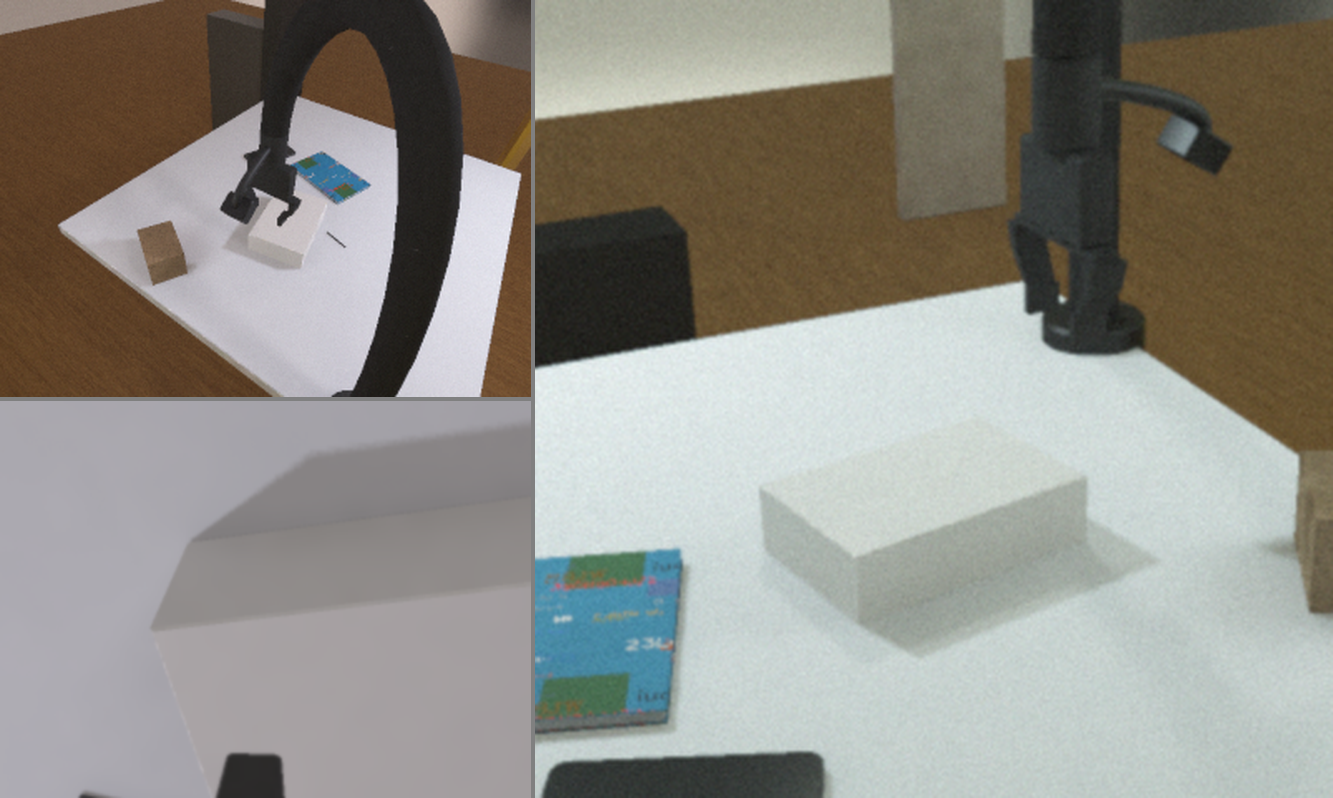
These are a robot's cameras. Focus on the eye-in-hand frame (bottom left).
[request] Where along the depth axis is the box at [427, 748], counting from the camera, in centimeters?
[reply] 23.4
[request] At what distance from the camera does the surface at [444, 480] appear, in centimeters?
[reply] 24.3
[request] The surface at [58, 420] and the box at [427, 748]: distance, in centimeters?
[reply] 13.9
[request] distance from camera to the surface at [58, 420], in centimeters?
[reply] 25.1
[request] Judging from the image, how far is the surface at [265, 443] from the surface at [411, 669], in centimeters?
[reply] 7.7
